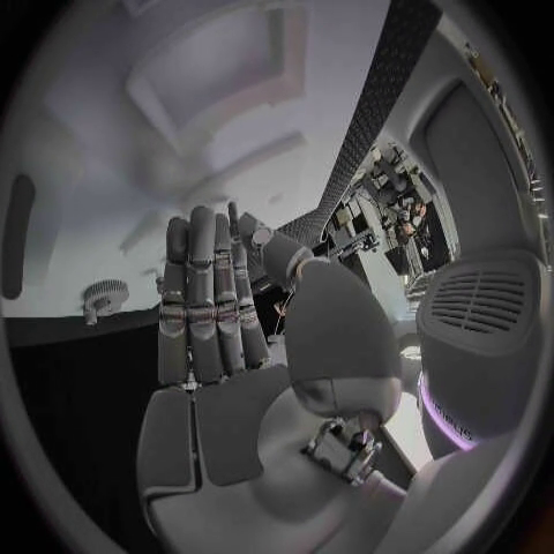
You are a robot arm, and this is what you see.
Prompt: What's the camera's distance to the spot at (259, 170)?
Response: roughly 11.5 centimeters

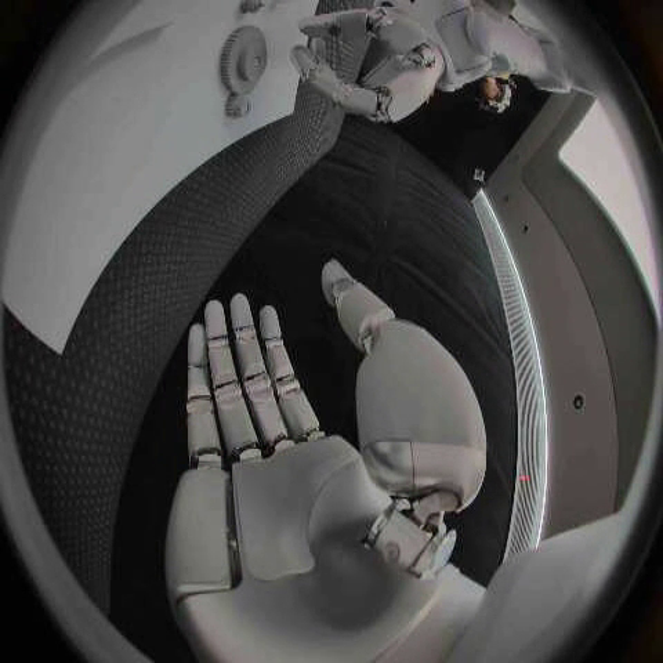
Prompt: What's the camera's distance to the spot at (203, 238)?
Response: roughly 18.9 centimeters

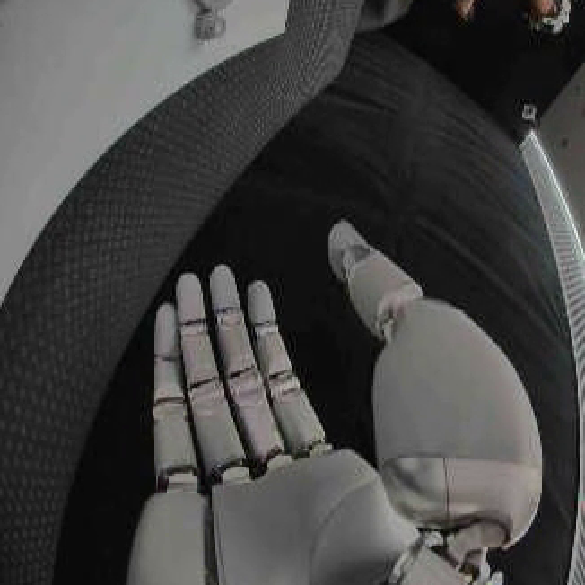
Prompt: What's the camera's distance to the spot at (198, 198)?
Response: roughly 27.3 centimeters

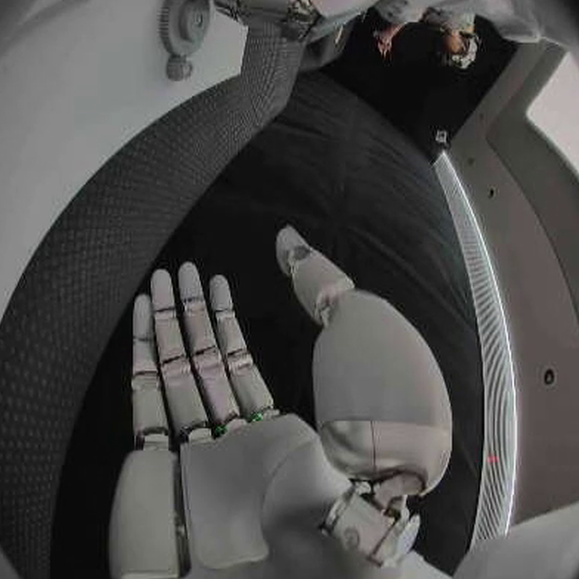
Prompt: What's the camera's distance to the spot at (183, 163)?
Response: roughly 22.3 centimeters

